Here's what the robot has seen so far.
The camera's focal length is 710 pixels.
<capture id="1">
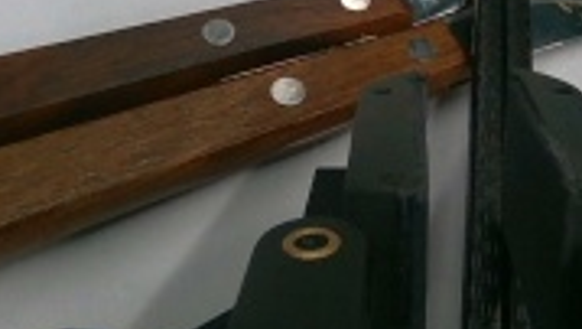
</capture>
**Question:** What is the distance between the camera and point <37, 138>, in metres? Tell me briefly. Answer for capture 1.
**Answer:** It's roughly 0.116 m from the lens.

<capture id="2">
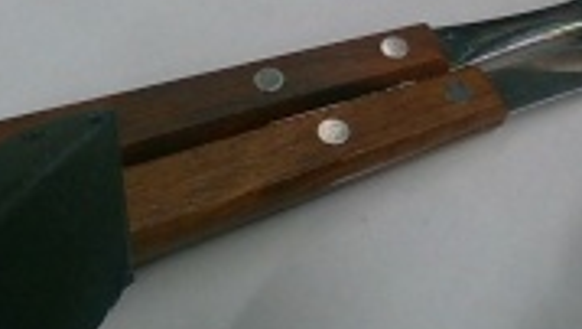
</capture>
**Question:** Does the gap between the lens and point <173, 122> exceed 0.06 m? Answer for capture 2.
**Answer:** yes

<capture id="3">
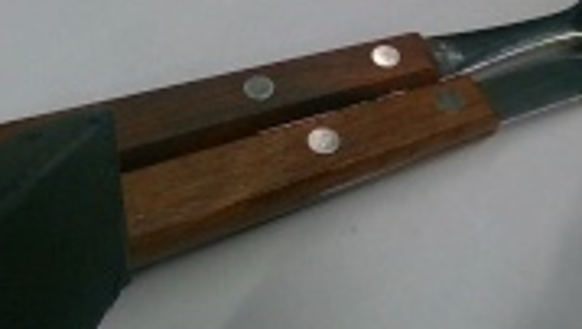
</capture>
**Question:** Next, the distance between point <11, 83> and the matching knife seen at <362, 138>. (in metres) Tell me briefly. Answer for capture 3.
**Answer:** Estimated: 0.073 m.

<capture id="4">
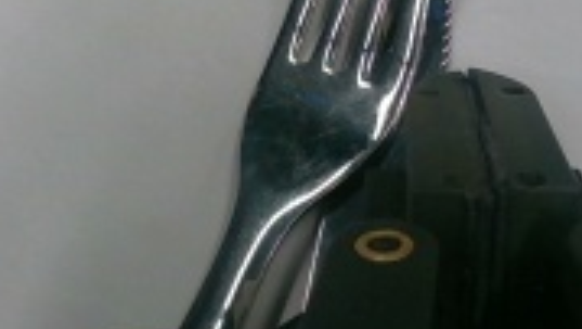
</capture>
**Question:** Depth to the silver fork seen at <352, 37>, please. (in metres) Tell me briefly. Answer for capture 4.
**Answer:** Somewhere near 0.102 m.

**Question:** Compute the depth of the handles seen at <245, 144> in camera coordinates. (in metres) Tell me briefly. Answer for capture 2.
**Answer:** Somewhere near 0.130 m.

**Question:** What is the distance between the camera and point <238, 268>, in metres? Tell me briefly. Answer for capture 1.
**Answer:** Approximately 0.122 m.

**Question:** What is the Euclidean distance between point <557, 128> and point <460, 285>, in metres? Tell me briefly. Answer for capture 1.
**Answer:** Approximately 0.032 m.

